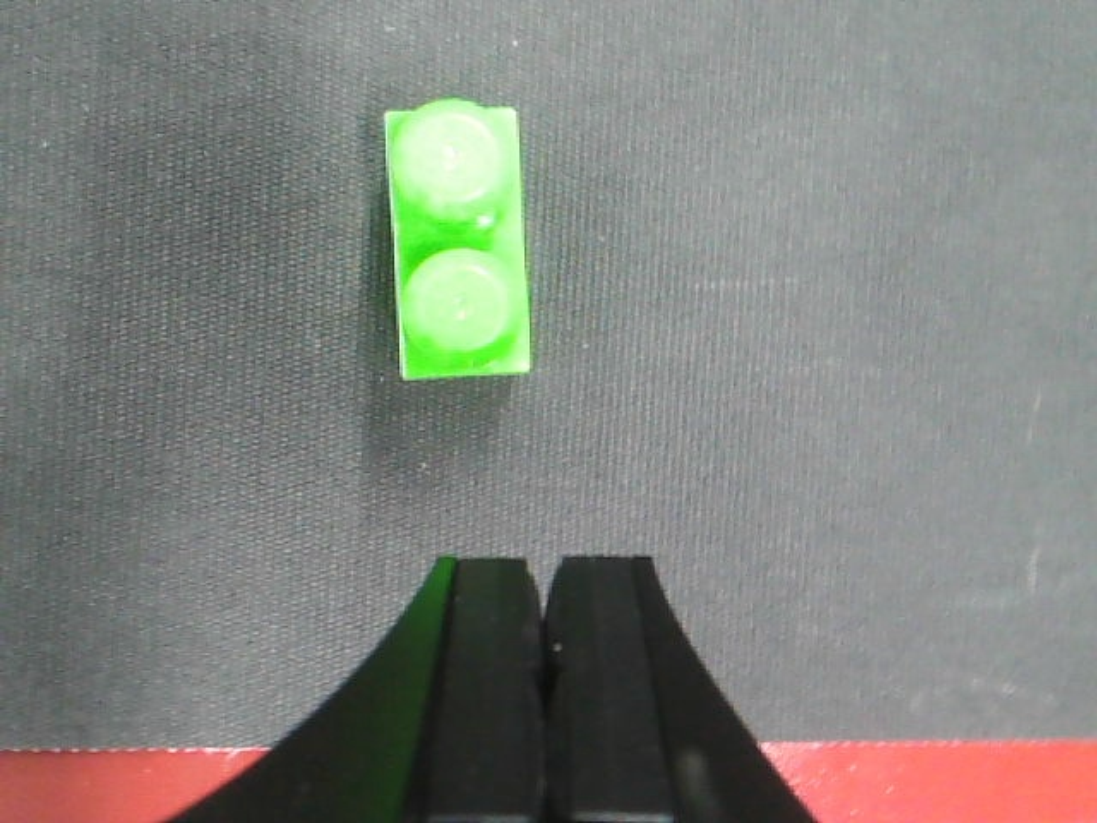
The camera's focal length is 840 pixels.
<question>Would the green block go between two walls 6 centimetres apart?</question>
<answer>yep</answer>
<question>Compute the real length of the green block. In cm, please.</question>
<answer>approximately 6.2 centimetres</answer>
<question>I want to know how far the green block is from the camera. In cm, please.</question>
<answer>approximately 18.9 centimetres</answer>
